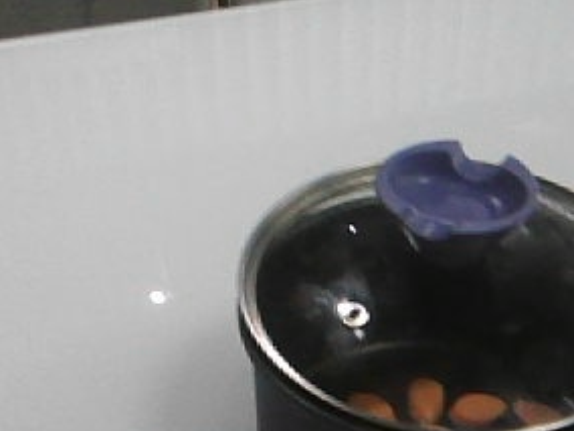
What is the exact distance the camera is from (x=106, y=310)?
0.550 meters

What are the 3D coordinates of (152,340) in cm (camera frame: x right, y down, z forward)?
(-7.2, 6.7, 52.5)

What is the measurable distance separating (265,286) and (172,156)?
29.5 centimetres

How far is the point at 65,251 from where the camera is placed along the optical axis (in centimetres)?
60.3

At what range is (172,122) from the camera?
29.56 inches

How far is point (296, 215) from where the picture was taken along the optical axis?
451 mm

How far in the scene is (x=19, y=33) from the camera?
1160mm

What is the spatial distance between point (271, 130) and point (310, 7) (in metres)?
0.247

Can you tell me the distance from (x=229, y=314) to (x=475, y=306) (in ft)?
0.464

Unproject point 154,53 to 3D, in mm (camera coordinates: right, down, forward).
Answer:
(-114, -138, 861)

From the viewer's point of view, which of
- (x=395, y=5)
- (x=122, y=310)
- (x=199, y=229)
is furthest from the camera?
(x=395, y=5)

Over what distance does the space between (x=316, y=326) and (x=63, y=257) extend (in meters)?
0.200

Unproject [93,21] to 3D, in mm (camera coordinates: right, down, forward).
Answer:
(-221, -221, 1150)

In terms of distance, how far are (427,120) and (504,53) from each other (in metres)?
0.136

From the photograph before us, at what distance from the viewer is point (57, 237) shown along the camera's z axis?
2.022ft

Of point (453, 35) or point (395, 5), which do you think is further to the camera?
point (395, 5)

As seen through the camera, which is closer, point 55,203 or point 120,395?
point 120,395

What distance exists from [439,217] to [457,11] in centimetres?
58.3

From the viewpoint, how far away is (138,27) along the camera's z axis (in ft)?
2.987

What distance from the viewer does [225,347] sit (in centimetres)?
51.8

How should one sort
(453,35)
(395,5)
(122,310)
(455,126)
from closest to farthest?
(122,310)
(455,126)
(453,35)
(395,5)

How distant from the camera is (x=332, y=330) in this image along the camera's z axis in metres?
0.473
